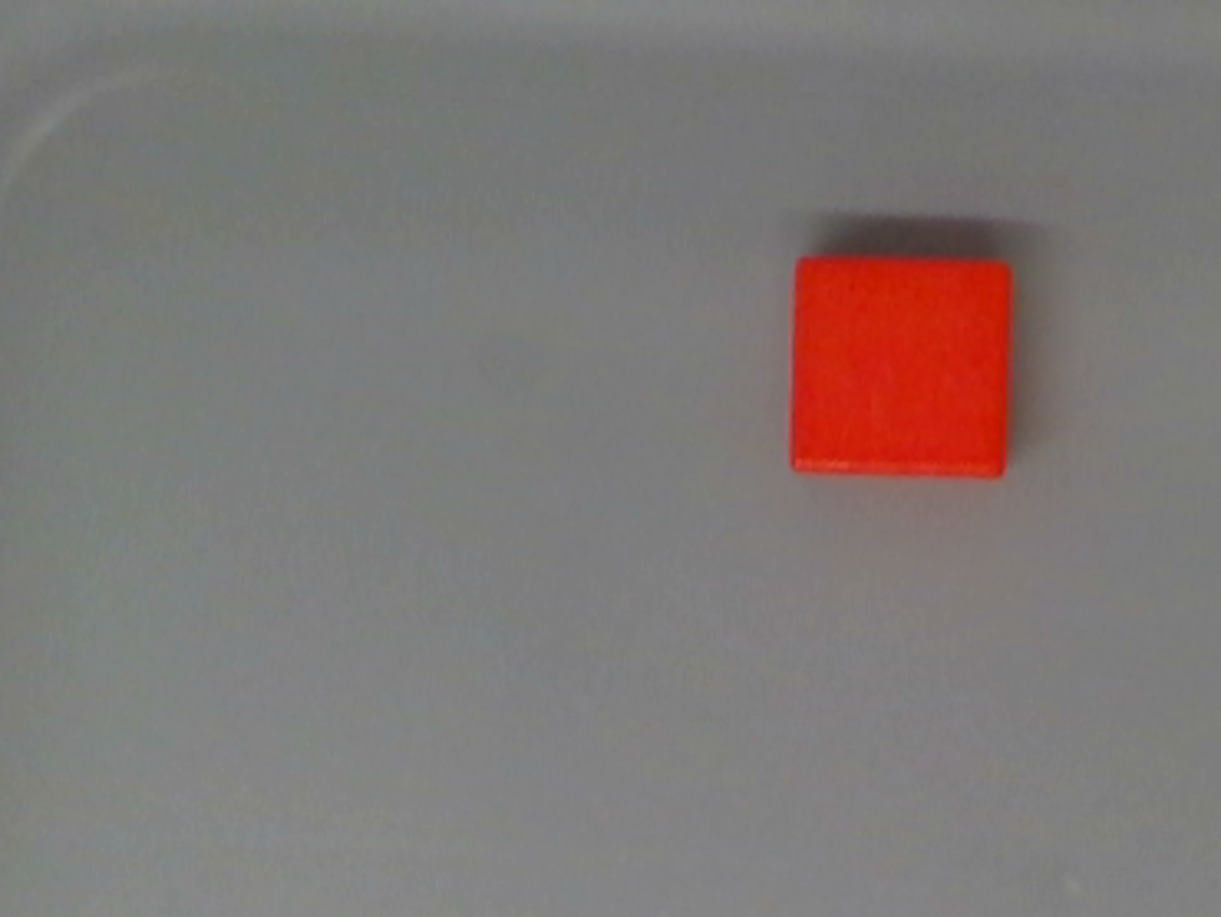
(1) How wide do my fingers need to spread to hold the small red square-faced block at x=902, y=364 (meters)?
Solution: 0.045 m.
